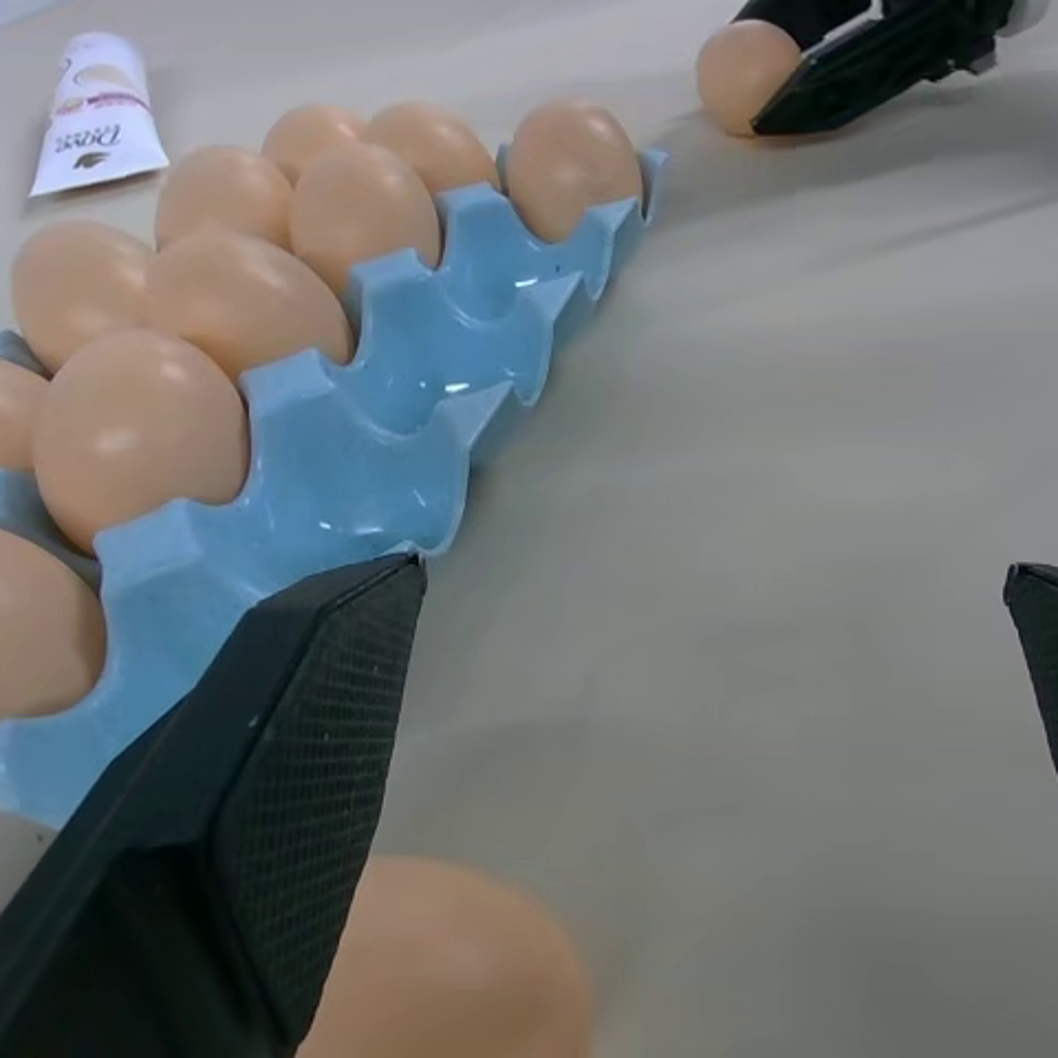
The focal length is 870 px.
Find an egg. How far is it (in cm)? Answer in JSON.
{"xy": [574, 159], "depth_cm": 26.0}
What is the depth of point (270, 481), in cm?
17.5
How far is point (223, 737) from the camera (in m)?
0.062
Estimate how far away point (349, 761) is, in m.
0.077
